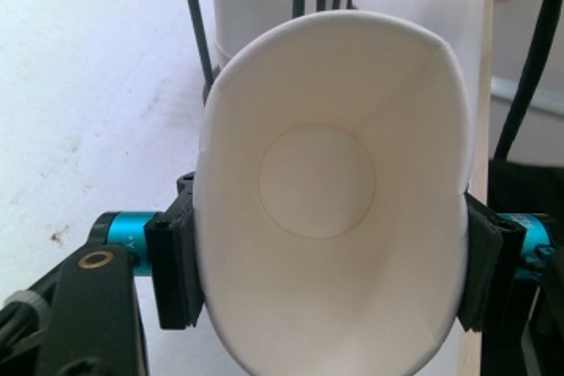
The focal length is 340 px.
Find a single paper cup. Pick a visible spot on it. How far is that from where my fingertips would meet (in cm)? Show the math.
Where the fingertips would meet: at (316, 212), depth ≈ 11.4 cm
Single paper cup: at (324, 196), depth ≈ 15.2 cm
Forward = object depth - fingertip depth = 15.2 - 11.4 = 3.8 cm
Right of the fingertips ≈ 0.7 cm
Down from the fingertips ≈ -0.4 cm
Total distance = sqrt(forward^2 + right^2 + down^2) = sqrt(3.8^2 + 0.7^2 + (-0.4)^2) = 3.9 cm
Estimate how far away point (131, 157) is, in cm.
26.2
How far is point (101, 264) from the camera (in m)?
0.068
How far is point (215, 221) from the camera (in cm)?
9.0
